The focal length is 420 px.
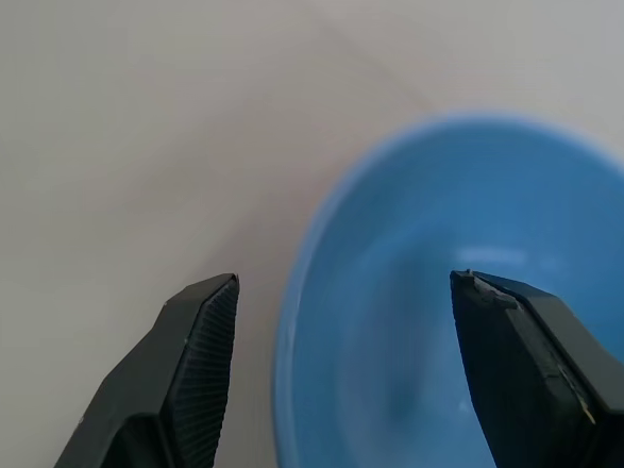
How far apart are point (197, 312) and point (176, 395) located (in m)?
0.017

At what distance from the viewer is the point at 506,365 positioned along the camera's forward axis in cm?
7.3

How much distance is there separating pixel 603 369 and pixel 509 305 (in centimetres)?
1.7

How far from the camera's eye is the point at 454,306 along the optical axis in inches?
3.92

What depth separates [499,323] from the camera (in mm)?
76

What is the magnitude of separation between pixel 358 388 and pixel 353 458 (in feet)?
0.057

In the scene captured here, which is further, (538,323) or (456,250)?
(456,250)

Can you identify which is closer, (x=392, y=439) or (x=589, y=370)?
(x=589, y=370)

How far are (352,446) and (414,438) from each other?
18mm

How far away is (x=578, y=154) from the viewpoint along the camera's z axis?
0.126m

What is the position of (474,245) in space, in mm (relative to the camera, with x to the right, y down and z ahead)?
(50, 3, 130)

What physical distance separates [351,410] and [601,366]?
0.064 metres

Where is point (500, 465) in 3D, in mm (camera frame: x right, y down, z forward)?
(33, 41, 73)

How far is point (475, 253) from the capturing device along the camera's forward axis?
13.1 cm

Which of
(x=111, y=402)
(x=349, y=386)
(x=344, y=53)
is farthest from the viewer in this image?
(x=344, y=53)

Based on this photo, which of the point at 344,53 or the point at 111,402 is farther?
the point at 344,53

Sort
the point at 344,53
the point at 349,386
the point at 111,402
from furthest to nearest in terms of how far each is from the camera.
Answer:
the point at 344,53 → the point at 349,386 → the point at 111,402

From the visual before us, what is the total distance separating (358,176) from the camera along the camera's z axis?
105 mm

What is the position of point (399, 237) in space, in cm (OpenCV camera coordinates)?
(2.5, 0.1, 11.9)

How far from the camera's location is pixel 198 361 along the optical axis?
69mm

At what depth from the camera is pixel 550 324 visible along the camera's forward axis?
6.8cm

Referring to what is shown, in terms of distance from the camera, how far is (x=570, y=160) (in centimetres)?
12.5

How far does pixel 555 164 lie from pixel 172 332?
4.57 inches
